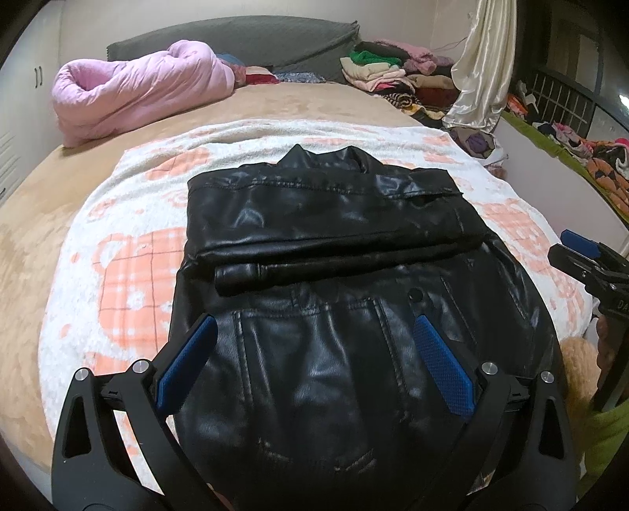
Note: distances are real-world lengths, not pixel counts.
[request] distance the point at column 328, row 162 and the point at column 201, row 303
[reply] approx 344 millimeters
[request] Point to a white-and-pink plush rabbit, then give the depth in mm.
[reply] I can't spot any white-and-pink plush rabbit.
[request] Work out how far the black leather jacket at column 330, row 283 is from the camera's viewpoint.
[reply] Roughly 236 millimeters from the viewpoint.
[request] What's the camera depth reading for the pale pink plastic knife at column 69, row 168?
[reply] No pale pink plastic knife in view, so I can't say.
